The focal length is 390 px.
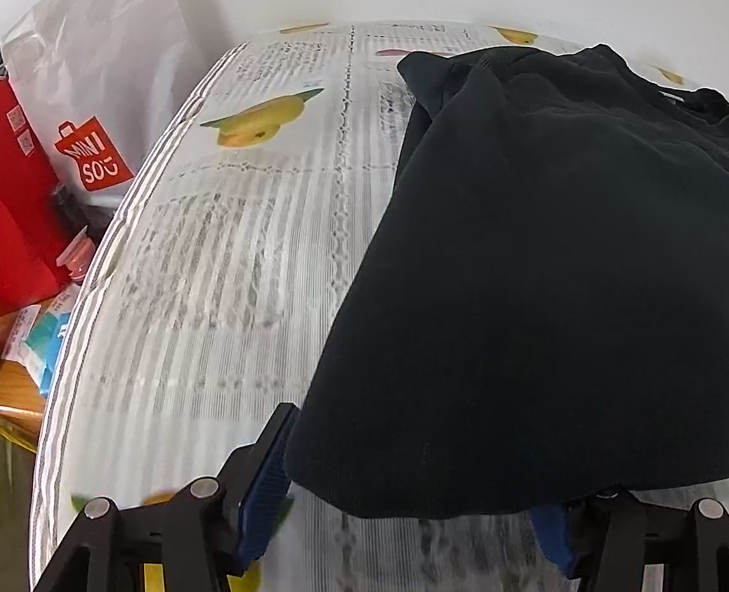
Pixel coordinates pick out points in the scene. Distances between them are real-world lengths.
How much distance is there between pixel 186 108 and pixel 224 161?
114mm

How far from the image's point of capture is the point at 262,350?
137 millimetres

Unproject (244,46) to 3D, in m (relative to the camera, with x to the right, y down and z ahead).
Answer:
(-0.135, -0.267, 0.343)

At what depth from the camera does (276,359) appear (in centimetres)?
13.5

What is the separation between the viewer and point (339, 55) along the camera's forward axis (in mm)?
297

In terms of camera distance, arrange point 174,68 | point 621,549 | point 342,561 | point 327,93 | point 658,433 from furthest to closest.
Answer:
point 174,68 → point 327,93 → point 342,561 → point 658,433 → point 621,549

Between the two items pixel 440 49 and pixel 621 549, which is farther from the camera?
pixel 440 49

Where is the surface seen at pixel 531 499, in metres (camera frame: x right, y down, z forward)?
(0.037, 0.046, 0.074)

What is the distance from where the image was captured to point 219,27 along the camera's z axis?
36.2 centimetres

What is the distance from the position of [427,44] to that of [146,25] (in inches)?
11.39

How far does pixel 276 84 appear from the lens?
0.262m

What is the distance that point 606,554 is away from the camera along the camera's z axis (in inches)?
1.91

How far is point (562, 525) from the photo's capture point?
0.064 m

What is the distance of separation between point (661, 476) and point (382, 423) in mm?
74

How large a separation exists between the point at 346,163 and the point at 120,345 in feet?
0.460

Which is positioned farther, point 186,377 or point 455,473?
point 186,377

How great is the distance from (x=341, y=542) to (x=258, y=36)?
464mm

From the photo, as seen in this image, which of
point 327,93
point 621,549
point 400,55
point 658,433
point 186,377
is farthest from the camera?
point 400,55

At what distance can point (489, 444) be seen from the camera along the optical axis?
0.080m

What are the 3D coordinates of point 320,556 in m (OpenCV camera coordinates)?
(-0.015, 0.075, 0.095)

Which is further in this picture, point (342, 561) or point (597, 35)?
point (597, 35)

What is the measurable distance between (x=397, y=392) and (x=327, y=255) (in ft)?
0.285

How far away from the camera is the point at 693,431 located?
0.070 m
